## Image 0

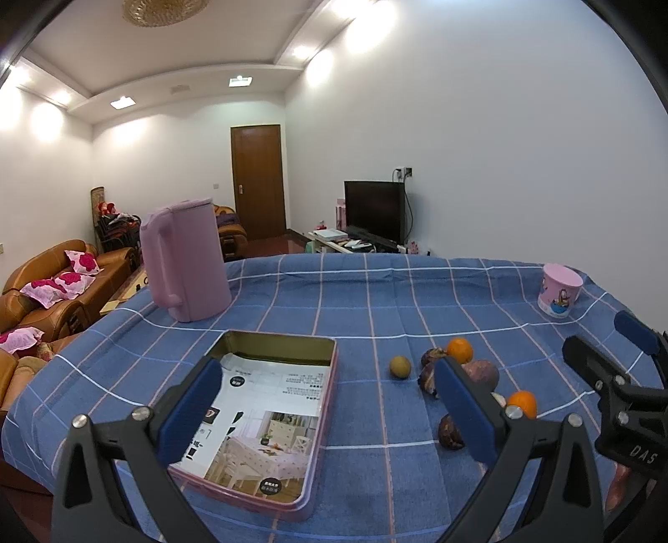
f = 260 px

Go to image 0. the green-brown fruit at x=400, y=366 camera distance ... 281mm
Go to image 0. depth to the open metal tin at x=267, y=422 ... 232mm
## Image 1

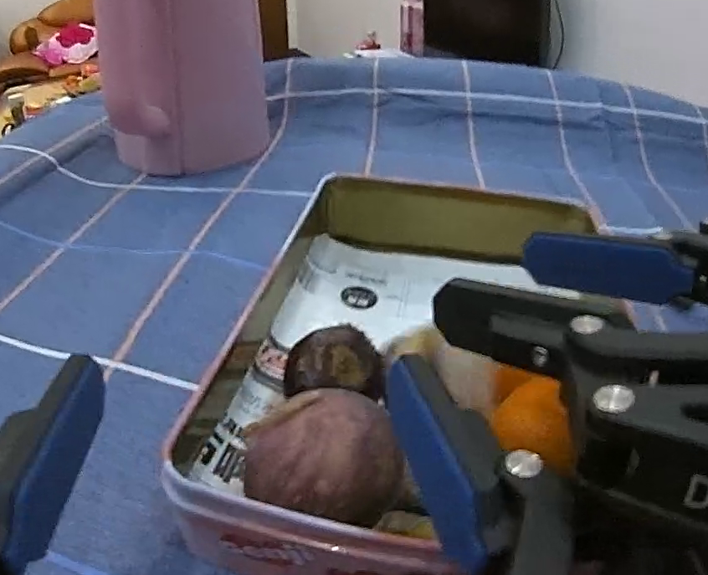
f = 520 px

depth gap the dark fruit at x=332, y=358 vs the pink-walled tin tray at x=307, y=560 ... 63mm
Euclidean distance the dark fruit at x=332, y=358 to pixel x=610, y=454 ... 127mm
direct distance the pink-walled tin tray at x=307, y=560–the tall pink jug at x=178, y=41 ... 343mm
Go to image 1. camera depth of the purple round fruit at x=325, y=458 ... 130mm
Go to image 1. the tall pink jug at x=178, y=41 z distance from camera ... 325mm
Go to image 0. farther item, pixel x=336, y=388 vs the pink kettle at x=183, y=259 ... The pink kettle at x=183, y=259
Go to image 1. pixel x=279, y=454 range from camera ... 132mm
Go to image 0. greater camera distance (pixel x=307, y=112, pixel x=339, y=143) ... Pixel x=307, y=112
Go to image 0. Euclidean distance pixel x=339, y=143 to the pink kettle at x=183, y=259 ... 2542mm
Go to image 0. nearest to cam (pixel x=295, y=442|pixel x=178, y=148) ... Pixel x=295, y=442
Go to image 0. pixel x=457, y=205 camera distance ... 1335mm
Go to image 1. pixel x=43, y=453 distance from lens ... 72mm
